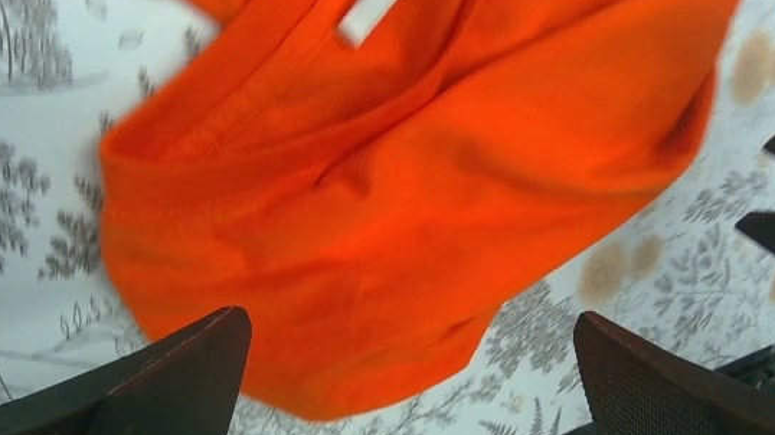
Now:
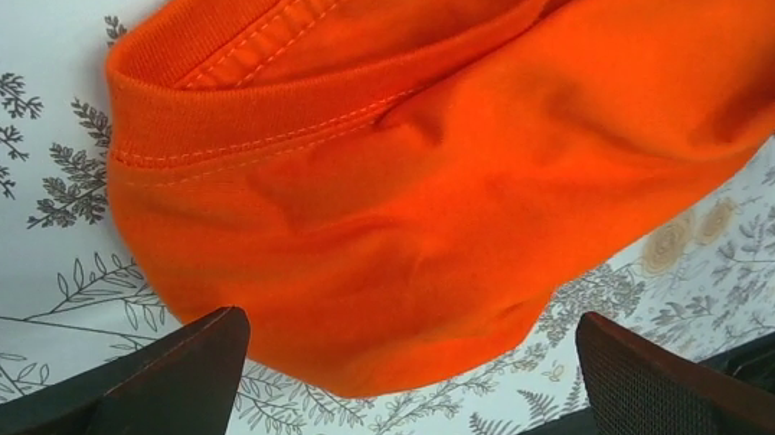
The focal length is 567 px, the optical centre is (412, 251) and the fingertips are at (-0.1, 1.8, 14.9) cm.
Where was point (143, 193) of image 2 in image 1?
[129, 245]
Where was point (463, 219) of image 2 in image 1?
[396, 257]
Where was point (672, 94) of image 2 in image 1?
[563, 143]
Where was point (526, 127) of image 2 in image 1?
[442, 179]
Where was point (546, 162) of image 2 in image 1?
[464, 206]
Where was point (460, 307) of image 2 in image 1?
[400, 331]
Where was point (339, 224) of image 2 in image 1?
[290, 265]
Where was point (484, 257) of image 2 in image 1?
[417, 287]
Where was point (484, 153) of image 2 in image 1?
[408, 202]
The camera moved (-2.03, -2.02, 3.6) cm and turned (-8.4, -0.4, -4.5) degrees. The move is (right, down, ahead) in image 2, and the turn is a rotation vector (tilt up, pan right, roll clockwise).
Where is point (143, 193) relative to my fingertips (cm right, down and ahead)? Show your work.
In image 1: (129, 245)
Lens distortion: small
Without the rotation = (129, 245) rotated by (8.4, 0.4, 4.5) degrees = (134, 139)
Disparity in y = 139 − 193 = -54 px
Pixels from centre = 139 − 251 = -112 px
Depth = (focal length × move down − pixels from centre × move ahead) ÷ disparity = (567 × (-2.02) − (-112) × 3.6) ÷ (-54) = (-1145.34 − (-403.2)) ÷ (-54) = -742.14 ÷ (-54) = 13.7 cm
Right of the camera = (x − centre x) × depth ÷ focal length = (143 − 412) × 13.7 ÷ 567 = -6.5 cm
Down from the camera = (y − centre y) × depth ÷ focal length = (193 − 251) × 13.7 ÷ 567 = -1.4 cm
From the fingertips = (right, down, depth) − fingertips = (-6.5, -1.4, 13.7) − (-0.1, 1.8, 14.9) = (-6.4, -3.2, -1.2) cm
Would closing now pinch that exact spot? no
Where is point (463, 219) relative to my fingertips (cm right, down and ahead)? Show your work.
In image 1: (396, 257)
Lens distortion: small
Without the rotation = (396, 257) rotated by (8.4, 0.4, 4.5) degrees = (403, 172)
Disparity in x = 403 − 463 = -60 px
Pixels from centre = 403 − 412 = -9 px
Depth = (focal length × move right − pixels from centre × move ahead) ÷ disparity = (567 × (-2.03) − (-9) × 3.6) ÷ (-60) = (-1151.01 − (-32.4)) ÷ (-60) = -1118.61 ÷ (-60) = 18.6 cm
Right of the camera = (x − centre x) × depth ÷ focal length = (463 − 412) × 18.6 ÷ 567 = 1.7 cm
Down from the camera = (y − centre y) × depth ÷ focal length = (219 − 251) × 18.6 ÷ 567 = -1.0 cm
From the fingertips = (right, down, depth) − fingertips = (1.7, -1.0, 18.6) − (-0.1, 1.8, 14.9) = (1.8, -2.8, 3.7) cm
Would closing now pinch that exact spot? no
